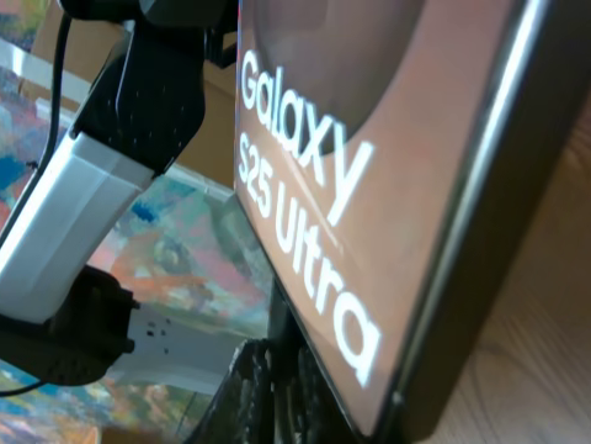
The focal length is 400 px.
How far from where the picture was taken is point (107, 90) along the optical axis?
0.200 metres

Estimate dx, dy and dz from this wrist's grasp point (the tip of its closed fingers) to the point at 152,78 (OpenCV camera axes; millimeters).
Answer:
(-67, -108, 104)

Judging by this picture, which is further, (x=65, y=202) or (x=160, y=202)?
(x=160, y=202)

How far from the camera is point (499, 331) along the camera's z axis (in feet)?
1.526

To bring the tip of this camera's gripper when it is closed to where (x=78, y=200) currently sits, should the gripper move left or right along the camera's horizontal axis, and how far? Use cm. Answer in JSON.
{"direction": "left", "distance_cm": 12.7}

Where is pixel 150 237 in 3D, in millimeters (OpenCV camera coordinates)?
(-386, 41, 1041)

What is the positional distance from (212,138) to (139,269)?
1.415 ft

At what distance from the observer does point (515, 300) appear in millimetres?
463

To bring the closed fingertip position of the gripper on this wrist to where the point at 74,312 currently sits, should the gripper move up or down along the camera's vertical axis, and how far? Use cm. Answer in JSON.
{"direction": "down", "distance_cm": 4.5}

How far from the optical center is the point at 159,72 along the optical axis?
198 millimetres

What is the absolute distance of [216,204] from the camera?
103.3cm

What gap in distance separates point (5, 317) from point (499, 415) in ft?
1.555

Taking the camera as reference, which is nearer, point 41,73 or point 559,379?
point 559,379

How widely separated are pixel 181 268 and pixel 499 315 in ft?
2.804

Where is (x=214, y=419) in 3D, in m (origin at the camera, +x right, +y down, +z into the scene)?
(-0.012, 0.030, 0.060)

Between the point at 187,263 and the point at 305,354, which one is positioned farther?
the point at 187,263

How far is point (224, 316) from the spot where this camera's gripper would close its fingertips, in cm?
120.5

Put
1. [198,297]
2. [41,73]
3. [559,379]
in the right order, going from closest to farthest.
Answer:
[559,379] → [41,73] → [198,297]

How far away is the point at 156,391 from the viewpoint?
133.8 centimetres

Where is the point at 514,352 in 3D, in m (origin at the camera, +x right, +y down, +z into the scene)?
(0.234, 0.139, 0.443)

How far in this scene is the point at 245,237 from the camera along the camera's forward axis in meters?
1.113

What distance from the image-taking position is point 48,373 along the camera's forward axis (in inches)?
12.49

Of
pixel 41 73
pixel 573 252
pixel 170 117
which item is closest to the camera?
pixel 170 117

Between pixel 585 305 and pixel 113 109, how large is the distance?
45.5cm

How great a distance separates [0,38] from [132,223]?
1.571 ft

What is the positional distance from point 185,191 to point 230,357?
642 millimetres

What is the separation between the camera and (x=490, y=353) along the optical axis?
0.463 m
